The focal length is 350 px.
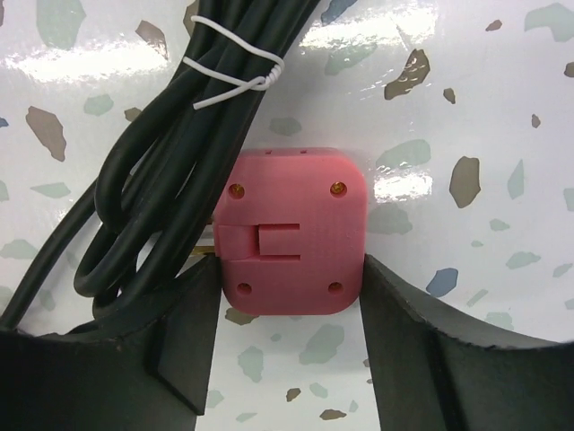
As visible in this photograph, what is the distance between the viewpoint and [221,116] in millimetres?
99

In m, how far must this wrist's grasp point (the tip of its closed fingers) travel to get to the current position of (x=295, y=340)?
0.043

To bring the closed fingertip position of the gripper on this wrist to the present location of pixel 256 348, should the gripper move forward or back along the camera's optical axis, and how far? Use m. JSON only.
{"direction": "forward", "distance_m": 0.020}

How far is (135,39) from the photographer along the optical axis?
0.401ft

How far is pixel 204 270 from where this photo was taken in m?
0.121

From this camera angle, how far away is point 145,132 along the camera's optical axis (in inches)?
4.12

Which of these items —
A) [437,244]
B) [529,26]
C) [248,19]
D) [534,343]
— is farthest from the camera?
[437,244]

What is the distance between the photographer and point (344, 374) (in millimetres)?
175

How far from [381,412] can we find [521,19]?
138mm

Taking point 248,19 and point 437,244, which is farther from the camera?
point 437,244

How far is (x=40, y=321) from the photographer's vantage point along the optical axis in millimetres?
164

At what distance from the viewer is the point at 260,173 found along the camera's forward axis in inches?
4.74

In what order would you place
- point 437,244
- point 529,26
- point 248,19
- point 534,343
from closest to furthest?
point 534,343, point 248,19, point 529,26, point 437,244

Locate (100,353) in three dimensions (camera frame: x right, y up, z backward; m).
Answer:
(-0.030, -0.021, -0.054)

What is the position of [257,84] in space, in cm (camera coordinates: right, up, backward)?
(-1.0, 3.8, -9.8)

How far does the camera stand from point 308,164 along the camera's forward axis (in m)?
0.119

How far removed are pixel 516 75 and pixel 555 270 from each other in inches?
3.41

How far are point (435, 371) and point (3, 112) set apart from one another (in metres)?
0.166

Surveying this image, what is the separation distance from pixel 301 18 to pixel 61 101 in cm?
9.5

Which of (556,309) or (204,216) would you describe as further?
(556,309)

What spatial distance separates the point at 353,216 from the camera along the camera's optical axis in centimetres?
12.5

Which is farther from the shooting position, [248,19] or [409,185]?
[409,185]

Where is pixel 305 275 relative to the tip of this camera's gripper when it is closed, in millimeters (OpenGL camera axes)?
(6, -2, 17)

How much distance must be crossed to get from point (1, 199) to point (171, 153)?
0.317 feet

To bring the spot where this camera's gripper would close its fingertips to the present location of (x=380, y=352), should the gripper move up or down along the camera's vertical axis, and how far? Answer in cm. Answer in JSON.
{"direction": "down", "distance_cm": 2.2}

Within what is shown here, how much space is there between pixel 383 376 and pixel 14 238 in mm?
158

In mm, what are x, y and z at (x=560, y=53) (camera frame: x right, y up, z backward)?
(94, 59, -123)
